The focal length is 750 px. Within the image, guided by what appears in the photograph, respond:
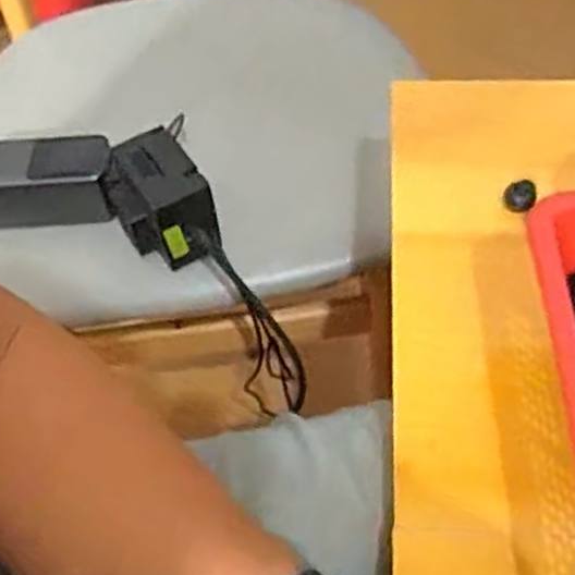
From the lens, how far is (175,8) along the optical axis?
0.762 metres

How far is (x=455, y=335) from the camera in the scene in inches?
15.30

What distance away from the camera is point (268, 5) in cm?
75.0

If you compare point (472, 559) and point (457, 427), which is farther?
point (457, 427)

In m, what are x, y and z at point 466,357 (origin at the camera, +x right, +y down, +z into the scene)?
(0.091, 0.036, 0.380)

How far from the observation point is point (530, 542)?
0.324 m

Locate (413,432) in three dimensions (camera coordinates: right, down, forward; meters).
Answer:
(0.060, 0.070, 0.358)

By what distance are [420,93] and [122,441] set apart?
32.1 centimetres

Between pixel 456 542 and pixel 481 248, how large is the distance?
0.544 feet

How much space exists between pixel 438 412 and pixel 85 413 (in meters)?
0.170

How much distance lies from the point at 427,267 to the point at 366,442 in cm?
10.3

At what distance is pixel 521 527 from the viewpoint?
328mm

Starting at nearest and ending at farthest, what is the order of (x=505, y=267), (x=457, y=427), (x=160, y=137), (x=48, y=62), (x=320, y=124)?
(x=457, y=427) → (x=505, y=267) → (x=160, y=137) → (x=320, y=124) → (x=48, y=62)

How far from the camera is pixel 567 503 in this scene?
0.333 meters

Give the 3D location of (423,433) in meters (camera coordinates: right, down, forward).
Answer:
(0.065, 0.070, 0.357)

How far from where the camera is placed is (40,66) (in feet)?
2.548

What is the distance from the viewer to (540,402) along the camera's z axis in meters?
0.361

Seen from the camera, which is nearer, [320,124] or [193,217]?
[193,217]

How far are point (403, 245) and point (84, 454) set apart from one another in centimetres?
22.1

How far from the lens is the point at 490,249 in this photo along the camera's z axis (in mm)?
418

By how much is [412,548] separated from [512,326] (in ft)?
0.423

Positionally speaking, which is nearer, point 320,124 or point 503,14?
point 320,124

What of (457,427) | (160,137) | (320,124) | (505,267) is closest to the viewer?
(457,427)
